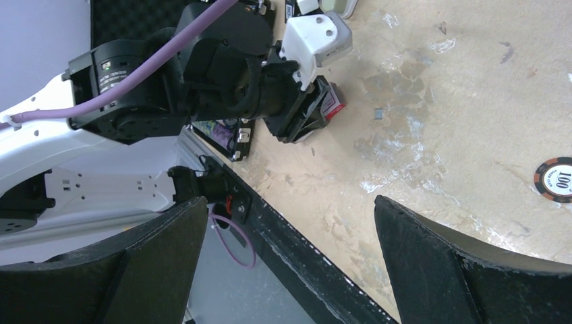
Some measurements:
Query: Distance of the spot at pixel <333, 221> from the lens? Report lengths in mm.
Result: about 449 mm
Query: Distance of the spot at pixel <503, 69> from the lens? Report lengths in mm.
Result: about 278 mm
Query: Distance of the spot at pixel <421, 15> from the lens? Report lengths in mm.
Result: about 330 mm
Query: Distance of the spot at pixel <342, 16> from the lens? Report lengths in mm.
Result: about 404 mm
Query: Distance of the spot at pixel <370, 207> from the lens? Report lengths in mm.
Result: about 398 mm
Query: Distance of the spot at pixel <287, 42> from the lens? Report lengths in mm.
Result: about 307 mm
